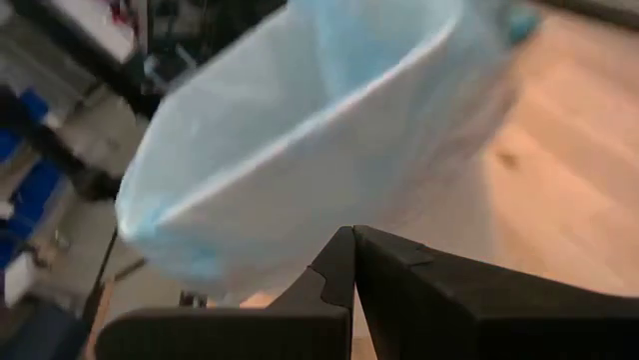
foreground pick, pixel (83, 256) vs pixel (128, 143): pixel (83, 256)
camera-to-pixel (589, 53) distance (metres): 0.4
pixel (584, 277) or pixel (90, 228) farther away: pixel (90, 228)
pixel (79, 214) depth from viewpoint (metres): 3.4
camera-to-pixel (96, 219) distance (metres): 3.1
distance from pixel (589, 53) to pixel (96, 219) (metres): 3.7
